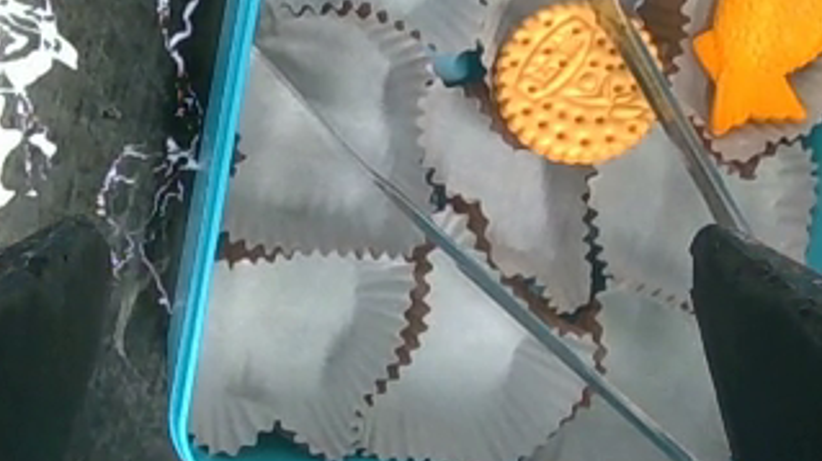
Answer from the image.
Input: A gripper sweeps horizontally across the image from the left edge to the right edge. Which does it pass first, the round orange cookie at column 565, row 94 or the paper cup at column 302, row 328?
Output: The paper cup.
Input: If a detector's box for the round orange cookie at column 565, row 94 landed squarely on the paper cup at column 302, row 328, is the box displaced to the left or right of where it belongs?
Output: Left.
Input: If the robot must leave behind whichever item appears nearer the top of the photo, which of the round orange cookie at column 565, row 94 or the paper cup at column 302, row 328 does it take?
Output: The paper cup.
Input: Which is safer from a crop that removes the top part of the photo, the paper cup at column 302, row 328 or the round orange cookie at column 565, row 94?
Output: The paper cup.
